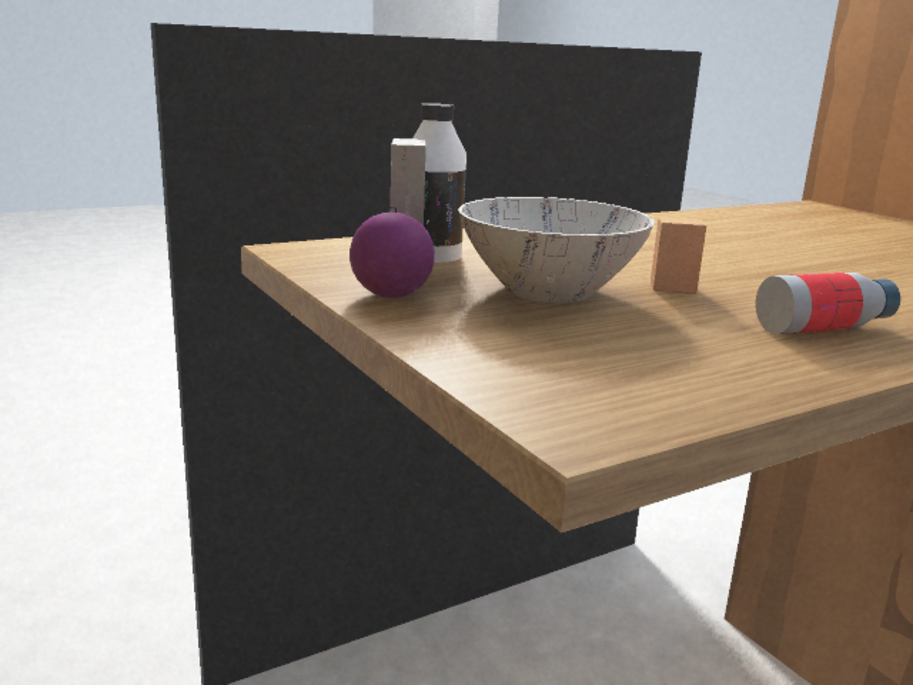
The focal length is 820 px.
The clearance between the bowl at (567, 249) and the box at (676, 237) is 1.4 cm.
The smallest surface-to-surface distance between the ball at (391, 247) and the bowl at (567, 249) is 2.9 cm.
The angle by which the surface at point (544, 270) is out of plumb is 36 deg.
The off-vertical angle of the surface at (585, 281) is 40 deg.
